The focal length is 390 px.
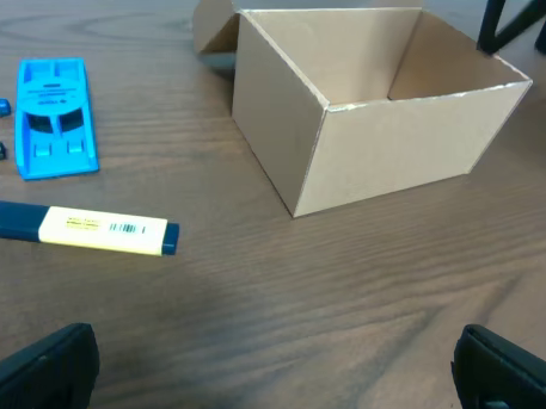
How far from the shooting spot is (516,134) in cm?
43.6

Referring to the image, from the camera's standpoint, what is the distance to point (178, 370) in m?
0.208

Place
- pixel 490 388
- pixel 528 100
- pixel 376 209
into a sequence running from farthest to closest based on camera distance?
pixel 528 100
pixel 376 209
pixel 490 388

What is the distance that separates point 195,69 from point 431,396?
36.8 cm

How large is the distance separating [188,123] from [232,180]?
81 millimetres

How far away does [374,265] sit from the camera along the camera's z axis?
0.277m

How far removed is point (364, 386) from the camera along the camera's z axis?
217 millimetres

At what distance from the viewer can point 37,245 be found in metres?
0.245

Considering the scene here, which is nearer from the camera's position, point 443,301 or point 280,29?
point 443,301

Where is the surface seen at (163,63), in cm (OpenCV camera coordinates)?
(-11.8, -15.2, 41.8)

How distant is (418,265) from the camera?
283mm

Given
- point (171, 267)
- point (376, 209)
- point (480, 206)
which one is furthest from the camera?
point (480, 206)

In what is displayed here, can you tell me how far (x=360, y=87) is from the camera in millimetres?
413

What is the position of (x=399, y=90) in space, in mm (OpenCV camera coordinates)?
(135, -122, 414)

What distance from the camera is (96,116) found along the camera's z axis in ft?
1.118

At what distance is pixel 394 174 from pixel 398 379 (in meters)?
0.156

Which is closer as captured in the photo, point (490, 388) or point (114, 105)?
point (490, 388)

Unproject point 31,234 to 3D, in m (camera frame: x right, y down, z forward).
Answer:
(-0.147, 0.018, 0.234)

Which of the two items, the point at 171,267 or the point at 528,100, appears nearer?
the point at 171,267

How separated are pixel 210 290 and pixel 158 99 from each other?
21.2 centimetres

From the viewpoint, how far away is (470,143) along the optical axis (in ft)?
1.064

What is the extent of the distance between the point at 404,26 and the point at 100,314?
1.185 ft

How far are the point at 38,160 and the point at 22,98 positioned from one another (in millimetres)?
58
